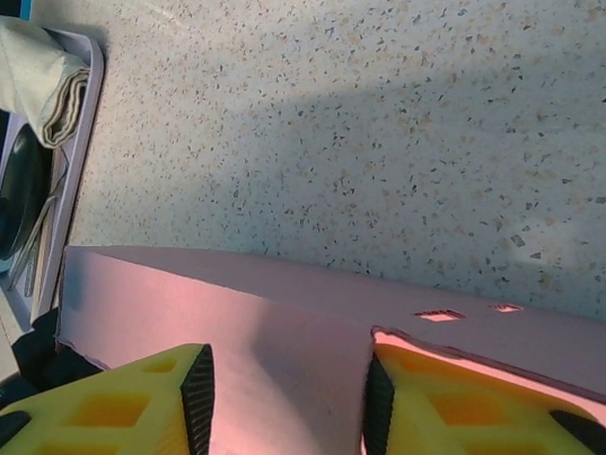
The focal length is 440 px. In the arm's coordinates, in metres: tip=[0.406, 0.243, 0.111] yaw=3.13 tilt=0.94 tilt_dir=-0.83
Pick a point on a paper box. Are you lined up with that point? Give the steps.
Paper box: pixel (289, 312)
Where the gripper would land, going straight down: (285, 366)
Error right in the image ≈ 0.002 m
Error up in the image ≈ 0.011 m
Image right, in the arm's axes = (cos(yaw), sin(yaw)) = (cos(3.13), sin(3.13)) = (-1.000, 0.012)
Image up, in the arm's axes = (-sin(yaw), cos(yaw)) = (-0.012, -1.000)
Move = error right × image right + error up × image up = 0.002 × (-1.000, 0.012) + 0.011 × (-0.012, -1.000) = (-0.002, -0.011) m
Target = tip + move = (0.406, 0.243) + (-0.002, -0.011) = (0.404, 0.232) m
Length of the move = √((-0.002)² + (-0.011)²) = 0.011 m
Lined up (within 0.02 m)? 0.011 < 0.02, so yes
